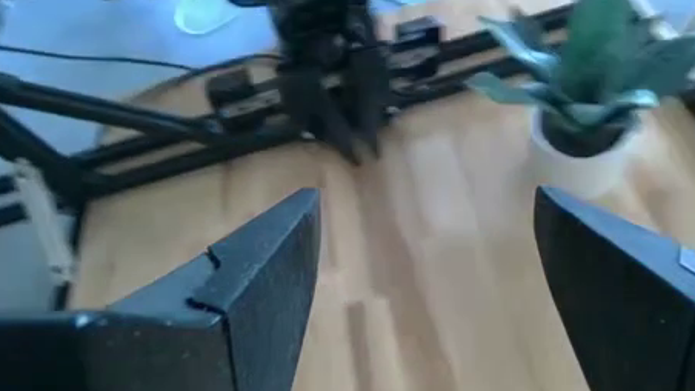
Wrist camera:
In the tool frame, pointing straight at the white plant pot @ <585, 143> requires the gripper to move down.
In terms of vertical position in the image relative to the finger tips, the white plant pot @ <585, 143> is further up.
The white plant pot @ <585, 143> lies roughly 38.3cm from the fingertips.
